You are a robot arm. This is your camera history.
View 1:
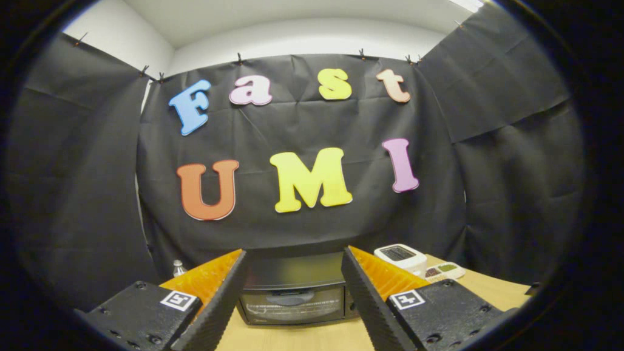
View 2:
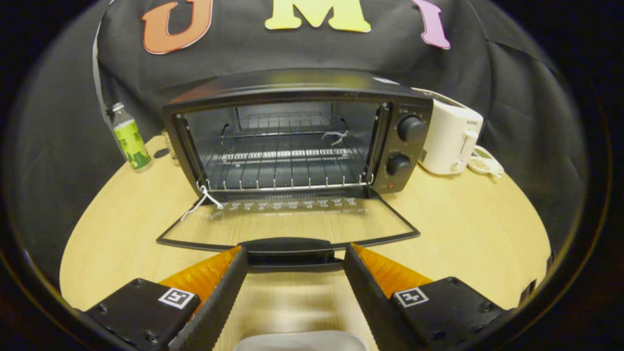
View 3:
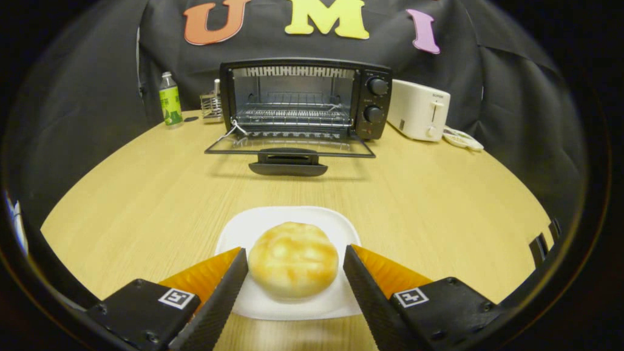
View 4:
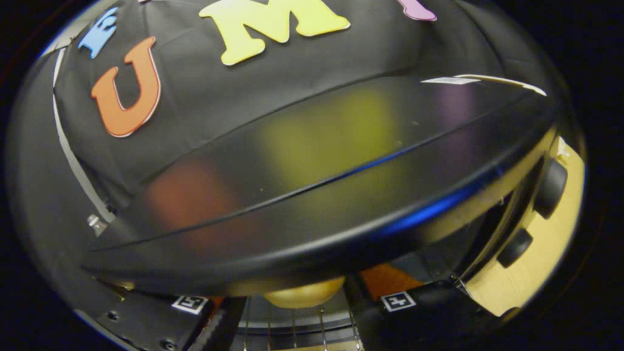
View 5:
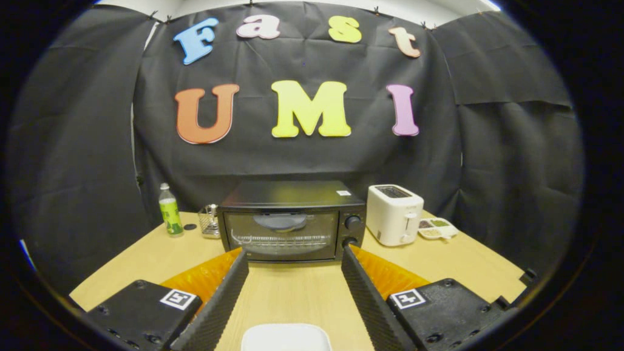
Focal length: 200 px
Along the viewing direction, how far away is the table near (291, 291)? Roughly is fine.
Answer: 35 centimeters
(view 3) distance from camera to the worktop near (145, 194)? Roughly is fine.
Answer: 24 centimeters
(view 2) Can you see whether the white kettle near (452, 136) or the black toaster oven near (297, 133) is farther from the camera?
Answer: the black toaster oven
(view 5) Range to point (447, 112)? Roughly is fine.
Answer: 91 centimeters
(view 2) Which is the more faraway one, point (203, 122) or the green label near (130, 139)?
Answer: the green label near (130, 139)
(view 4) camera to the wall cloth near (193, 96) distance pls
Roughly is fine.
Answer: 37 centimeters
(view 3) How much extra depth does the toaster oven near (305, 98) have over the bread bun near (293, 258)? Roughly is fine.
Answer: 43 centimeters
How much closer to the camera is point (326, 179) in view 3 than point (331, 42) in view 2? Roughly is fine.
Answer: 18 centimeters
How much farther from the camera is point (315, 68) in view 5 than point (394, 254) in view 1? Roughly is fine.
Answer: 26 centimeters
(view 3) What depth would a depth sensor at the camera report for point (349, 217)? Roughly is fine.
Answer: 23 centimeters
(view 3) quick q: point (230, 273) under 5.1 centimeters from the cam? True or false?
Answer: false
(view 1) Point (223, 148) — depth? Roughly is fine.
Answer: 88 centimeters
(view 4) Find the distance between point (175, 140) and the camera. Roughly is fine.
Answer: 40 centimeters
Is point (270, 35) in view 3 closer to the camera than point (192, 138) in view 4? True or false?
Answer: false
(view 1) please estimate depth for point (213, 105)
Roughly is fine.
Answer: 94 centimeters
